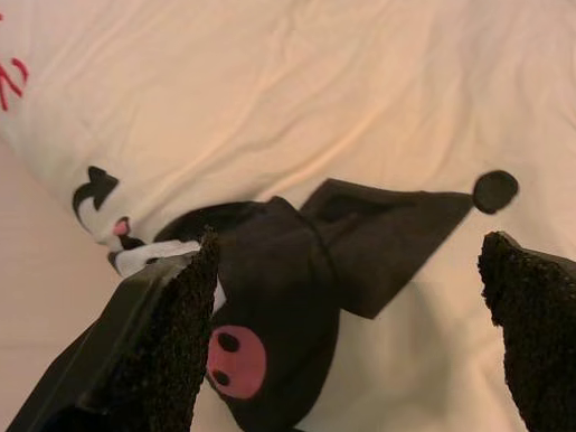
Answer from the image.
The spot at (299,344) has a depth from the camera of one hundred eighty-three millimetres.
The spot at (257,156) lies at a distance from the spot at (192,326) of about one hundred twenty-three millimetres.
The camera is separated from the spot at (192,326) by eighty-nine millimetres.
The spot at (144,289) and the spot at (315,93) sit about one hundred fifty-five millimetres from each other.
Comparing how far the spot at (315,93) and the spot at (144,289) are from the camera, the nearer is the spot at (144,289).
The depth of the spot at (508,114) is one hundred ninety-five millimetres.
